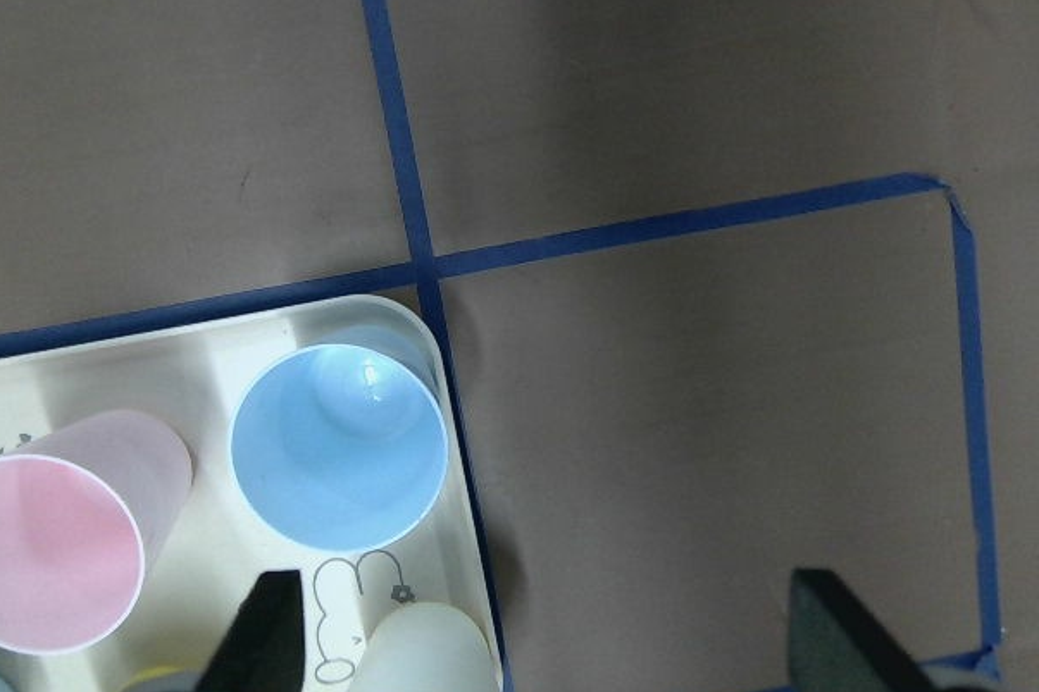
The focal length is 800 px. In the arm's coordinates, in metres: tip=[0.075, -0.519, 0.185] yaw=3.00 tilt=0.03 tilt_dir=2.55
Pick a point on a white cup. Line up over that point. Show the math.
White cup: at (428, 658)
Spot straight below the gripper: (510, 370)
Error right in the picture ≈ -0.037 m
Error up in the picture ≈ -0.106 m
Picture right, in the arm's axes = (cos(yaw), sin(yaw)) = (cos(3.00), sin(3.00)) = (-0.990, 0.141)
Picture up, in the arm's axes = (-sin(yaw), cos(yaw)) = (-0.141, -0.990)
Move = error right × picture right + error up × picture up = -0.037 × (-0.990, 0.141) + (-0.106) × (-0.141, -0.990) = (0.052, 0.100) m
New position = tip + move = (0.075, -0.519) + (0.052, 0.100) = (0.127, -0.419) m
Distance to move = √(0.052² + 0.100²) = 0.113 m
Lined up before the move (within 0.02 m)? 0.113 ≥ 0.02, so no
